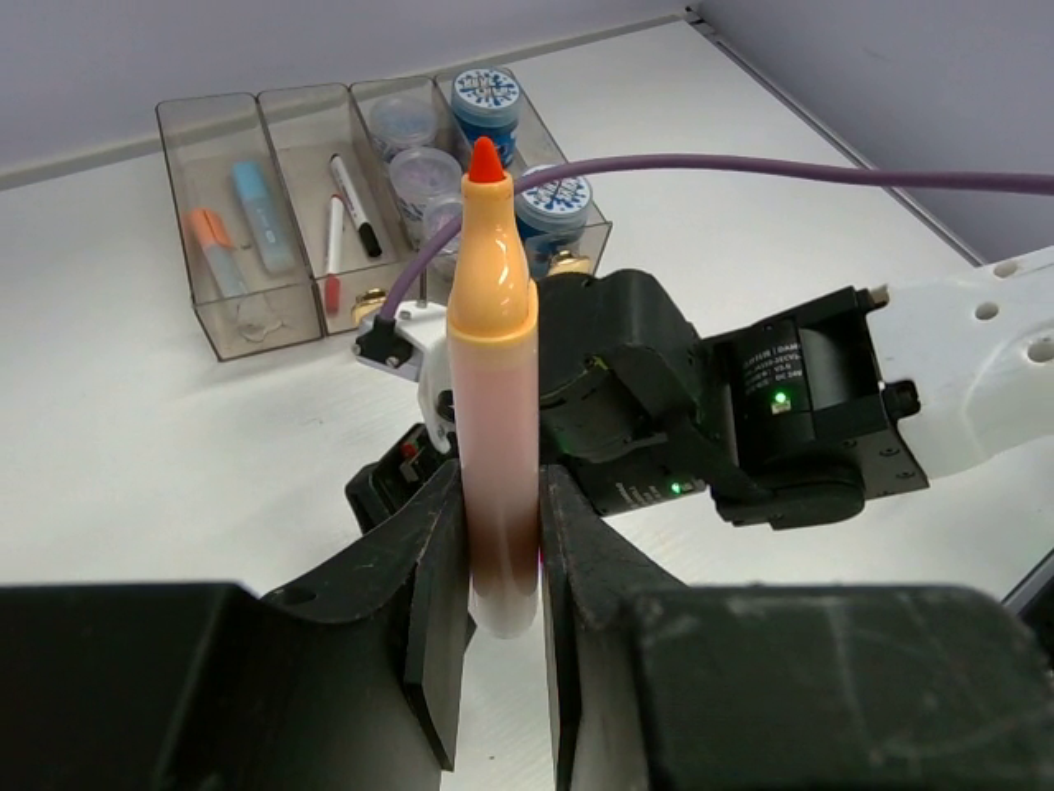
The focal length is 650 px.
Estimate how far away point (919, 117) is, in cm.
70.4
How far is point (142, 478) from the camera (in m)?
0.422
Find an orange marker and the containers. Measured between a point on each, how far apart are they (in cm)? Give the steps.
Orange marker: pixel (494, 330), depth: about 9.5 cm
Containers: pixel (223, 305), depth: about 42.9 cm
Gap in the image plane: about 20.8 cm
Depth gap = 42.9 - 9.5 = 33.4 cm
Distance = sqrt(gap in the image plane^2 + depth gap^2) = sqrt(20.8^2 + 33.4^2) = 39.3 cm
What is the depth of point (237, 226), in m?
0.539
